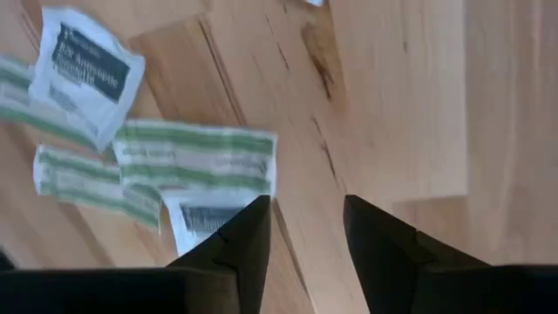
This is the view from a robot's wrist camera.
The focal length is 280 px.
Q: How far back from the lens is pixel (x=340, y=261), in centimeters?
A: It's roughly 15.8cm from the lens.
Q: Please tell me whether pixel (x=494, y=135) or pixel (x=214, y=248) is farther from the camera.
A: Pixel (x=494, y=135) is the farther one.
Q: Give me the range from the camera to pixel (x=313, y=175). Measure in centimeters.
A: It's roughly 13.7cm from the lens.
